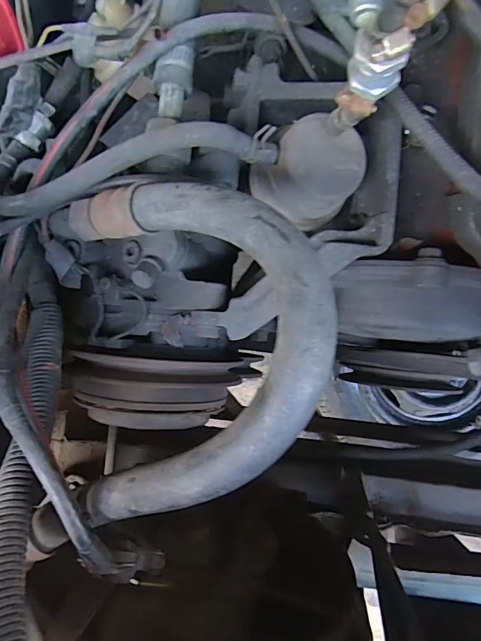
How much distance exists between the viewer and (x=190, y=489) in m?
0.179

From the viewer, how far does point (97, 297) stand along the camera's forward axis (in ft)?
0.951

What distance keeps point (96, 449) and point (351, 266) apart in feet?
1.218

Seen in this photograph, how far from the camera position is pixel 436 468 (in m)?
0.545

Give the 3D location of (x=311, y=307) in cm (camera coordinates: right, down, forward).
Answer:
(2.6, -0.5, 16.0)

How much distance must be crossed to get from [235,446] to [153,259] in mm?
133

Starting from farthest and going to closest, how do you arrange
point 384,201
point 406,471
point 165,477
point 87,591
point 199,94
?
1. point 406,471
2. point 199,94
3. point 384,201
4. point 87,591
5. point 165,477

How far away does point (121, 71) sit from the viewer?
0.255 m

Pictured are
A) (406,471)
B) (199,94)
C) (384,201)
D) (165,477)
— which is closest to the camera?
(165,477)

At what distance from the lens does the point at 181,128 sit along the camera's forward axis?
0.225 m

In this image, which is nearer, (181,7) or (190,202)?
(190,202)

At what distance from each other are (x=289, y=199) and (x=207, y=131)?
0.066 meters

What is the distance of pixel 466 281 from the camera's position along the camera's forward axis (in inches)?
10.48

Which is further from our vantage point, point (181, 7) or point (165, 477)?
point (181, 7)

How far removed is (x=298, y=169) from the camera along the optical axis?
0.247 meters

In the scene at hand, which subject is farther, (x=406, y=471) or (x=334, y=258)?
(x=406, y=471)

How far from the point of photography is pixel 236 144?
238mm

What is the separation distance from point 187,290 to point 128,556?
0.152 metres

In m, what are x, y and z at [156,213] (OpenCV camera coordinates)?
(-0.041, -0.052, 0.214)

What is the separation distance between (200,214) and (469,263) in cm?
17.6

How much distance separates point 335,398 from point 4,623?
0.851 m

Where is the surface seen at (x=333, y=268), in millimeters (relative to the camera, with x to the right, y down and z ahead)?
(56, -32, 264)

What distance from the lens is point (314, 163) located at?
24.8cm
